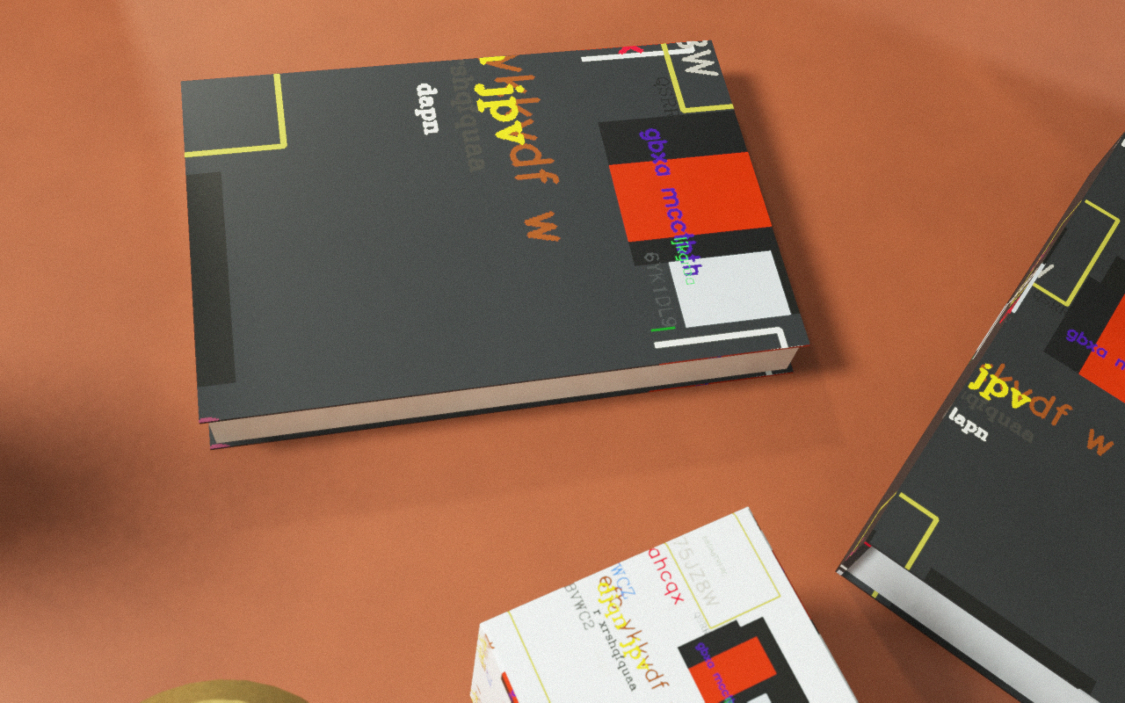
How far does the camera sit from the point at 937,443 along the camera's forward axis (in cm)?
33.6

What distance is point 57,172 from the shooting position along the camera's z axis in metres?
0.383

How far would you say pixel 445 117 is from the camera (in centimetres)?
38.5

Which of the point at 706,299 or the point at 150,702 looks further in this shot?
the point at 706,299

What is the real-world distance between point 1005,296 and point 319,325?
9.06 inches

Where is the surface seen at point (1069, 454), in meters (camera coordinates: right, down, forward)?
(0.148, 0.030, 0.338)

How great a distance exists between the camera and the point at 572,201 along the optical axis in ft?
1.227

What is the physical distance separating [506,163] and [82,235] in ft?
0.454

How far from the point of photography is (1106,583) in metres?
0.321

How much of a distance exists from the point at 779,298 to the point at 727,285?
1.7cm

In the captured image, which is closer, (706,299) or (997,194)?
(706,299)

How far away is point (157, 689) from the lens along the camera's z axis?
310 millimetres

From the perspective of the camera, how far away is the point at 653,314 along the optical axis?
14.06 inches

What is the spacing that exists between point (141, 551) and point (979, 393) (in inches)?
9.75

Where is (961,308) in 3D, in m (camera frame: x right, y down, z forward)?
(0.135, -0.014, 0.393)

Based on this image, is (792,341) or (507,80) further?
(507,80)

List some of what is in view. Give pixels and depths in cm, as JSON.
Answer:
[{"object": "book", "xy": [474, 240], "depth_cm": 36.3}]

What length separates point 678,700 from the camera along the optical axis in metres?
0.246
